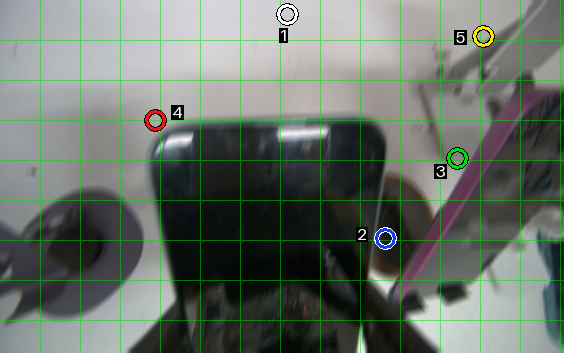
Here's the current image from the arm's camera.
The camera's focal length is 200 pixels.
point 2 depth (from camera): 179 mm
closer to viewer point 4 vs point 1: Point 4
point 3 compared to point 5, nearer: Point 3
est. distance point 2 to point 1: 260 mm
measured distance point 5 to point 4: 453 mm
